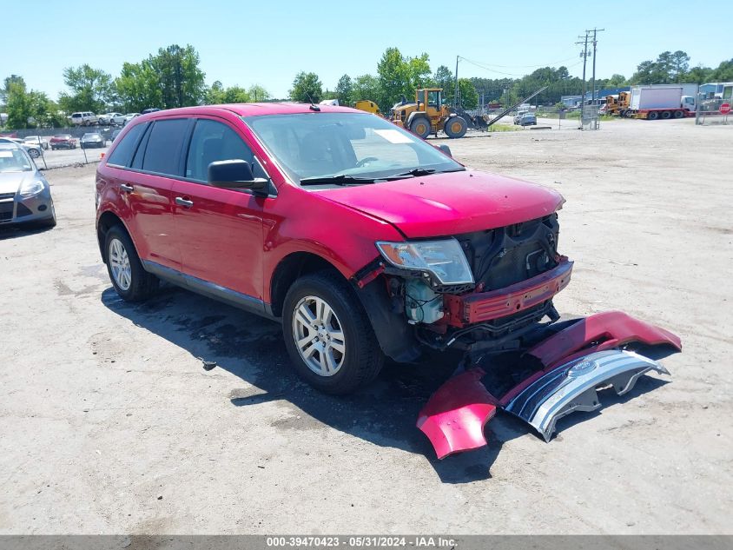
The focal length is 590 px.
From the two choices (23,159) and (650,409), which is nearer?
(650,409)

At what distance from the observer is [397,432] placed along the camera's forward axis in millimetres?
3600

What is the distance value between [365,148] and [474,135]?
1475 inches

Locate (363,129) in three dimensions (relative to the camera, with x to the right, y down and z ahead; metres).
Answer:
(-0.03, -1.27, 5.11)

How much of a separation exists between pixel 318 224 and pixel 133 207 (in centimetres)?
280

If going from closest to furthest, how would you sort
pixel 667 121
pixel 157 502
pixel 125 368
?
1. pixel 157 502
2. pixel 125 368
3. pixel 667 121

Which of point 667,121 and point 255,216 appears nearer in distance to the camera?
point 255,216

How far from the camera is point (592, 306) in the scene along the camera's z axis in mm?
5537

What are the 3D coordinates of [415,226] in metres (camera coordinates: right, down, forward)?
(0.29, -0.28, 3.42)

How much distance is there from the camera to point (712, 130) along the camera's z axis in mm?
34483

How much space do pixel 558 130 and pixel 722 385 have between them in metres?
46.0

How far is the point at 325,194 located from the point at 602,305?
10.2 ft

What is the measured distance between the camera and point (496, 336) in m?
3.77

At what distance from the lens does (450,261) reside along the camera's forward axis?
3471 millimetres

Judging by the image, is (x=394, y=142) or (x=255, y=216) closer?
(x=255, y=216)

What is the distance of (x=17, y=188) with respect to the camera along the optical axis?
10511 millimetres

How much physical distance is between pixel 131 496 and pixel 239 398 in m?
1.13

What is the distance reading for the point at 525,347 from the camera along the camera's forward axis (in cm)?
437

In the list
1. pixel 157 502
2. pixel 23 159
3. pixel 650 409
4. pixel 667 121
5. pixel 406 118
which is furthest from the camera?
pixel 667 121

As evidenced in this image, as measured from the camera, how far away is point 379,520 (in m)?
2.82

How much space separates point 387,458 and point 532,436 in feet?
2.88

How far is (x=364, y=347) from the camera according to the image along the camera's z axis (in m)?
3.69

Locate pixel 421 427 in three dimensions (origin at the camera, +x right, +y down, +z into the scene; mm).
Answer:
(323, 889, 3424)
